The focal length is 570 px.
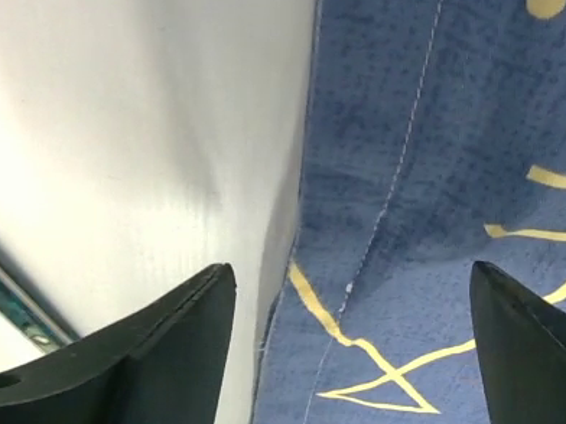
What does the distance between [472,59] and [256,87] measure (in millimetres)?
49

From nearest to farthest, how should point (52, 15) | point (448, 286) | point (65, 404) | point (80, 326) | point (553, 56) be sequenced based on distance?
point (65, 404) < point (553, 56) < point (52, 15) < point (448, 286) < point (80, 326)

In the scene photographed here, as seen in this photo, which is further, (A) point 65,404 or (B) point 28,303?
(B) point 28,303

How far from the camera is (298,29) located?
11.7 centimetres

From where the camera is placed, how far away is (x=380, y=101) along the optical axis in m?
0.120

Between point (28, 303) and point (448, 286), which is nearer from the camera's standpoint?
point (448, 286)

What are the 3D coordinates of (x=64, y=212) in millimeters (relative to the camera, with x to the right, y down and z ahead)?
(-67, 0, 182)

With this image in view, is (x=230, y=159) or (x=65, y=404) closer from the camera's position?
(x=65, y=404)

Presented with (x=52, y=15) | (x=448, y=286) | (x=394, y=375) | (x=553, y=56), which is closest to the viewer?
(x=553, y=56)

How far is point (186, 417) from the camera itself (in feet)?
0.366

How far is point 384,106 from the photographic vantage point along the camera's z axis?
0.395 ft

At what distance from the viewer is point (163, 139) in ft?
0.489

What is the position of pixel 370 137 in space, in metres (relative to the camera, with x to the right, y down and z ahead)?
(0.020, -0.017, 0.127)

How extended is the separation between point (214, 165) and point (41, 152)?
0.165 feet

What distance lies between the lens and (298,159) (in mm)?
143

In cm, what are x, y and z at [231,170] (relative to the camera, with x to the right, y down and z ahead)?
(-1.3, -1.1, 15.2)

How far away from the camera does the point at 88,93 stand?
0.144 m

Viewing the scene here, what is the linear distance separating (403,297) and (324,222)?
3.8cm

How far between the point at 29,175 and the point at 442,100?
122mm

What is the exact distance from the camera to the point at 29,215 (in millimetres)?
187

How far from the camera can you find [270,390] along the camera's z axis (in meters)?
0.226

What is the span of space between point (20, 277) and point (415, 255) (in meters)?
0.146

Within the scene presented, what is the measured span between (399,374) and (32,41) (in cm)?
15.6
